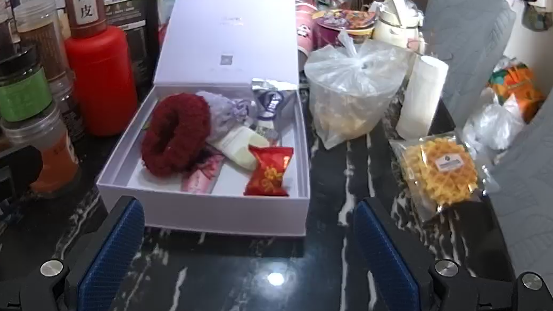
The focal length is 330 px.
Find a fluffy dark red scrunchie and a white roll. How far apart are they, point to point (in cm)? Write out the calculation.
Fluffy dark red scrunchie: pixel (180, 120), depth ≈ 37.5 cm
White roll: pixel (429, 74), depth ≈ 40.2 cm
Gap in the image plane ≈ 33.3 cm
Depth gap = 40.2 - 37.5 = 2.7 cm
Total distance = √(gap in the image plane² + depth gap²) = √(33.3² + 2.7²) = 33.4 cm
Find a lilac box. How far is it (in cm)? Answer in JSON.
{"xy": [230, 29], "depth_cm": 53.9}
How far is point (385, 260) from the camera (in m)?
0.089
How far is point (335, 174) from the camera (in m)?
0.409
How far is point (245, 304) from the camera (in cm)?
26.2
